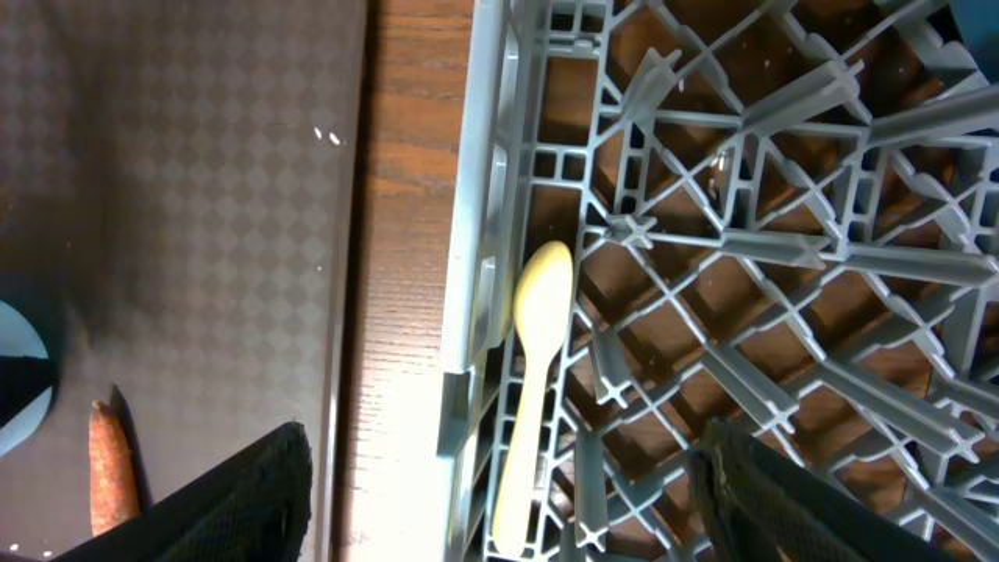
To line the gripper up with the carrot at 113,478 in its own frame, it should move 0.226 metres to the left and 0.159 metres down.
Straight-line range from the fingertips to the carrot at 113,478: 0.312 metres.
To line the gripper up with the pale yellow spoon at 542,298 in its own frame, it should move 0.020 metres to the right and 0.028 metres down.
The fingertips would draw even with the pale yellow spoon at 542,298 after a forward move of 0.124 metres.
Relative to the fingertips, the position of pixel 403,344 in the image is higher.
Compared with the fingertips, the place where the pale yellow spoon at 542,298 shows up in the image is higher.
